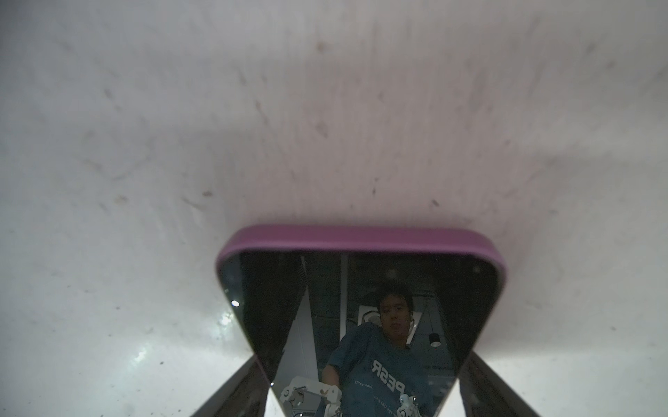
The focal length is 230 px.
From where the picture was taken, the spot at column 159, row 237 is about 6 cm away.
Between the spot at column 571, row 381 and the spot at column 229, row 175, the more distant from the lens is the spot at column 571, row 381.
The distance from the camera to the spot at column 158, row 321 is 8 cm.
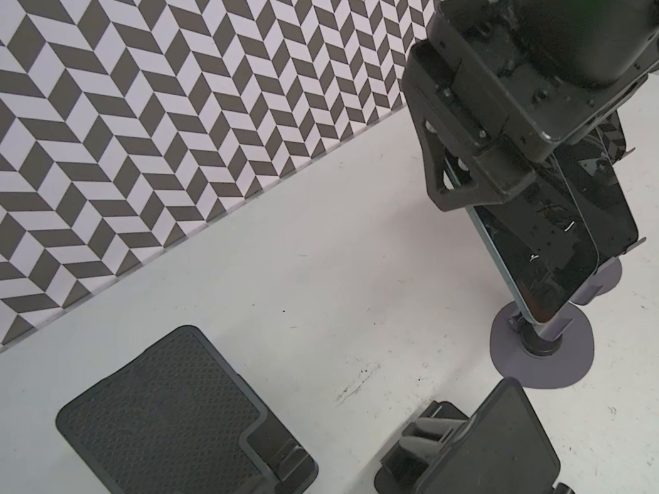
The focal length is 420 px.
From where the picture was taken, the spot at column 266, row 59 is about 55 cm away.
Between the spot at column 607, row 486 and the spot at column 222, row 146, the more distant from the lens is the spot at column 222, row 146.
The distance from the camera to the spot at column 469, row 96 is 16 cm.
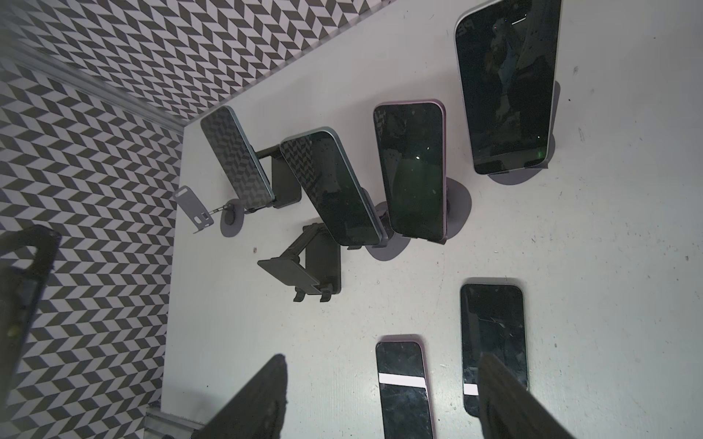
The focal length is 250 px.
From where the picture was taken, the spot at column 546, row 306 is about 27 cm away.
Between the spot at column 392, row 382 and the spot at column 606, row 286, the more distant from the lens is the spot at column 392, row 382.
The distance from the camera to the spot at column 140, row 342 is 58 cm.
